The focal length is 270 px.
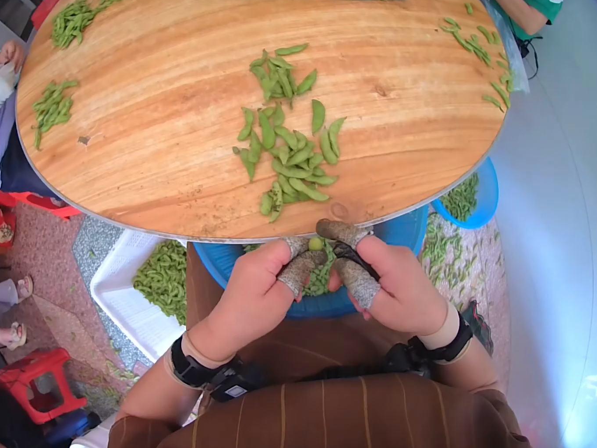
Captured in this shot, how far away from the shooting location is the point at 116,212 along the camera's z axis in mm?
280

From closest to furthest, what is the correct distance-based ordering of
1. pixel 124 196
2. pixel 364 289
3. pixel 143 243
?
pixel 364 289 → pixel 124 196 → pixel 143 243

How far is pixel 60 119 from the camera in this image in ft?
0.915

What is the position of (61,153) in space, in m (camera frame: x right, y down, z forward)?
(-0.353, -0.114, 0.280)

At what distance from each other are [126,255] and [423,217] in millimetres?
864

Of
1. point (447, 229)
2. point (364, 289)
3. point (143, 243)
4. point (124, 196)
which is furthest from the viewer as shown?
point (447, 229)

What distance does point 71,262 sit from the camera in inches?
38.27

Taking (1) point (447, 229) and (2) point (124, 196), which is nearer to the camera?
(2) point (124, 196)

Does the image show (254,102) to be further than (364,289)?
Yes

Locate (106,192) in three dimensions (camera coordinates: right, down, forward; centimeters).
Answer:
(-24.3, -4.3, 28.0)

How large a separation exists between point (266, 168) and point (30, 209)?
1.604 meters

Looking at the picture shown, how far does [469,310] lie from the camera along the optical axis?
1.088 m

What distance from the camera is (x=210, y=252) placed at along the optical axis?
41.5cm

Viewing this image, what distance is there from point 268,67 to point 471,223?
123.0cm

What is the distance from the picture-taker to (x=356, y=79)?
0.320 metres

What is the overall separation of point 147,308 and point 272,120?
2.905 ft

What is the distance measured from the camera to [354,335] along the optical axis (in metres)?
0.333

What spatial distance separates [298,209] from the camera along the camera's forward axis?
29.5 centimetres

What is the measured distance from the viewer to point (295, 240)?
25.2 centimetres

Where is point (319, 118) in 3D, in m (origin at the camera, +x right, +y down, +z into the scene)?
(0.028, -0.123, 0.302)

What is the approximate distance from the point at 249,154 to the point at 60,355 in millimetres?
1575

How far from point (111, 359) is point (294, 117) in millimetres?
1344
